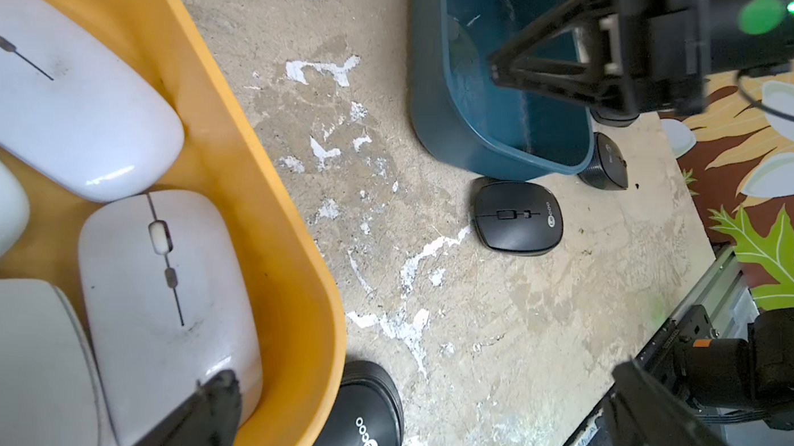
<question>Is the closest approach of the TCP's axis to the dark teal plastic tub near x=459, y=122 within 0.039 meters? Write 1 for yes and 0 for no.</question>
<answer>1</answer>
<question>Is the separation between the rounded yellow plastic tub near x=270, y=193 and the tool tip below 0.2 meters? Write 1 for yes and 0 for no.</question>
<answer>1</answer>
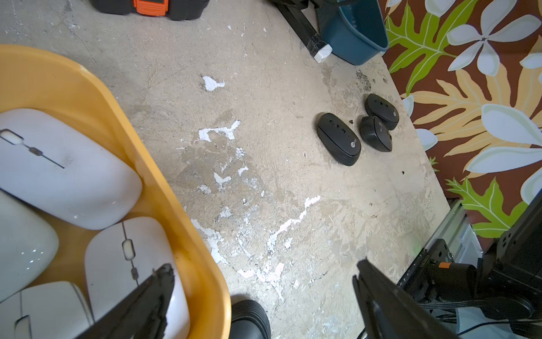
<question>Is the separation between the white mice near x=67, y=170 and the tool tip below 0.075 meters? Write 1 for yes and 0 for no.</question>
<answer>0</answer>
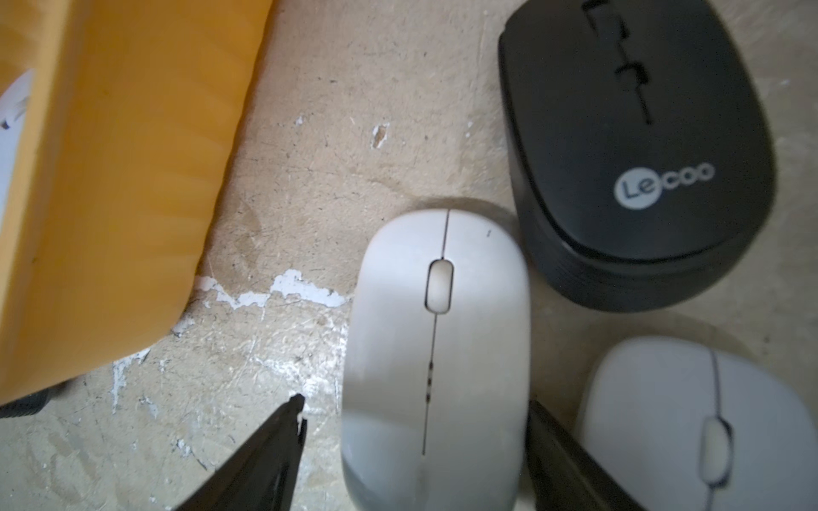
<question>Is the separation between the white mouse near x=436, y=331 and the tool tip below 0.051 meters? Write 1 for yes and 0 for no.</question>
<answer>1</answer>
